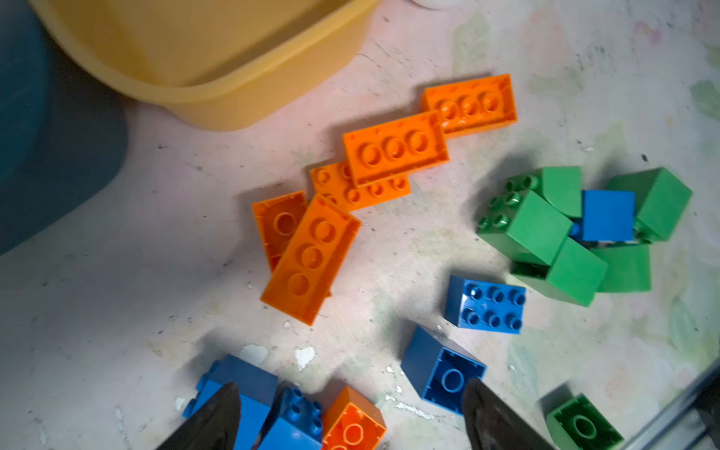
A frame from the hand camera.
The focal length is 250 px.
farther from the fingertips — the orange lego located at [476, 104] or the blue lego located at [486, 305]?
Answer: orange lego
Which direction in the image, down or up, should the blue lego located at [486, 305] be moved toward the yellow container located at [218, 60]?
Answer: up
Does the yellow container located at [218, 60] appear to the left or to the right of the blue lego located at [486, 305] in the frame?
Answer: left
